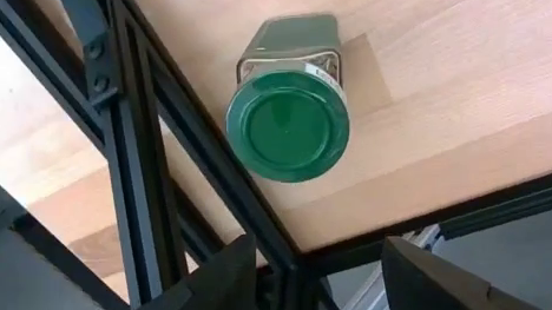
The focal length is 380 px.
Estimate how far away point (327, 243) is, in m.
0.317
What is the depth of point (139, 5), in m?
0.223
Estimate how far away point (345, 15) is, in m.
0.215
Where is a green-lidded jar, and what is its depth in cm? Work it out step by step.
Location: (287, 119)
Opposite edges: (228, 107), (345, 93)
Apparent size = sqrt((345 - 228)**2 + (107 - 93)**2) = 118 px
True size ~ 4.1 cm
Distance from the camera = focal length * true size / apparent size = 380 * 4.1 / 118 = 13.2 cm
